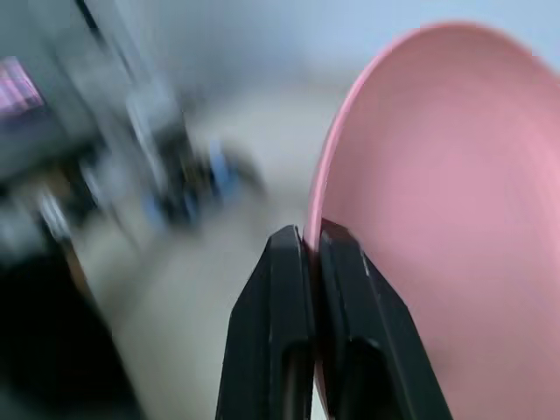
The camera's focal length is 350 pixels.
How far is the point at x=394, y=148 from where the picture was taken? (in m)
Roughly 0.126 m from the viewpoint.
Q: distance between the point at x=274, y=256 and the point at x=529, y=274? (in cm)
~13.9 cm
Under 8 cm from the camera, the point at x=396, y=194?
no
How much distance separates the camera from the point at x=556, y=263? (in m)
Depth: 0.159 m.
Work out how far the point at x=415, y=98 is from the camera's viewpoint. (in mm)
129 mm.
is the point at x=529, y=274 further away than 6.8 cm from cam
yes
